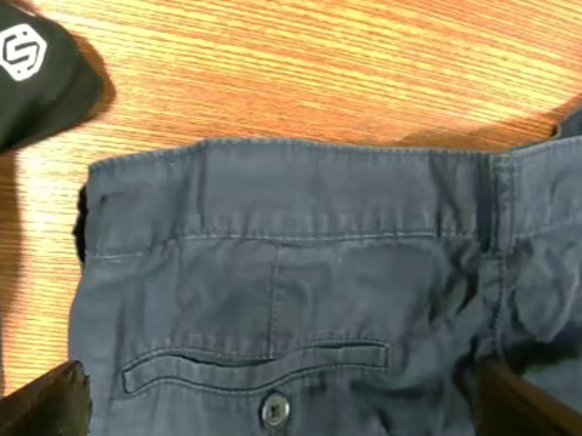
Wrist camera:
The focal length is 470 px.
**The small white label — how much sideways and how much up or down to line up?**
9.4 centimeters to the left / 5.7 centimeters up.

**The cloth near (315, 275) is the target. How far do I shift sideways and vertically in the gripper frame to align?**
1.4 centimeters to the right / 4.4 centimeters down.

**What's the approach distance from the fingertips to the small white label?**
10.3 centimeters.

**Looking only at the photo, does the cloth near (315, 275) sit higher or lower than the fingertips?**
Higher.

